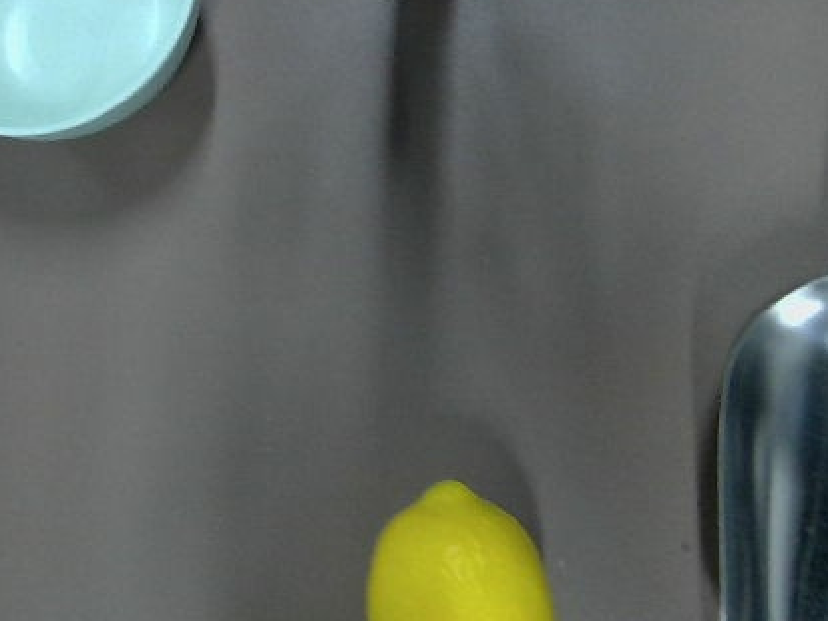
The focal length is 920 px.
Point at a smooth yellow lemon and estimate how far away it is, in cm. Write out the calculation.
Pixel: (460, 594)
Endpoints: (367, 592), (548, 592)
Size in the image = 548 - 367 = 181 px
Physical size ~ 6.0 cm
Distance = focal length * physical size / size in the image = 920 * 6.0 / 181 = 30.5 cm
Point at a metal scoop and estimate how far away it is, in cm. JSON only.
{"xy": [827, 416], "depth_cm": 32.3}
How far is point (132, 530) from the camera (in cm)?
37.7
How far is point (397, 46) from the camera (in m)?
0.402
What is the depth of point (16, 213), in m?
0.412
